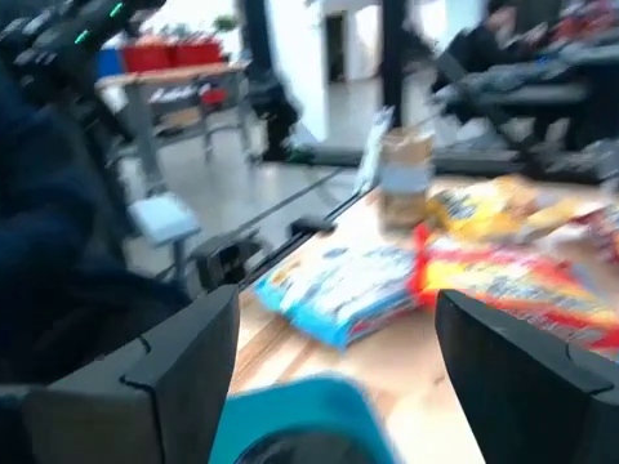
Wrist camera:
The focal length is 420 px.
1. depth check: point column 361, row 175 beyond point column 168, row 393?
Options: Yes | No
Yes
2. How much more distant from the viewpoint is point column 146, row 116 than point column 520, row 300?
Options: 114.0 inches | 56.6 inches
114.0 inches
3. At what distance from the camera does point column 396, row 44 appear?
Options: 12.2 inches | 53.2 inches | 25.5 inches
25.5 inches
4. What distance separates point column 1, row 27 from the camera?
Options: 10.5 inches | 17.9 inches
17.9 inches
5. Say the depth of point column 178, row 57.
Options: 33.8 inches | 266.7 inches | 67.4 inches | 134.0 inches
134.0 inches
